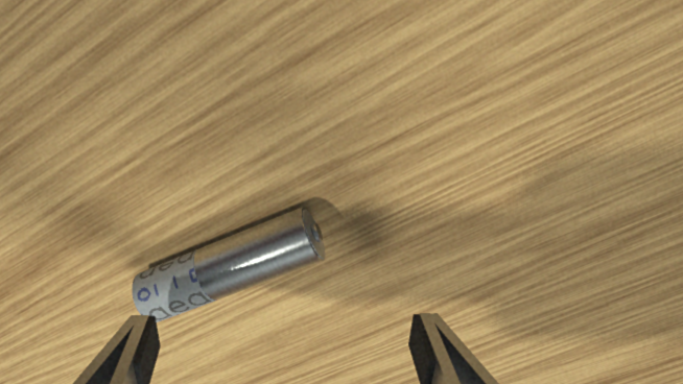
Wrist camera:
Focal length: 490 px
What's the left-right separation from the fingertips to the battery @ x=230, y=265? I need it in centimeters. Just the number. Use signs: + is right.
-1.3

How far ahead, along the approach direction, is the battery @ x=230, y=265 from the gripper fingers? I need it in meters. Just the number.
0.011

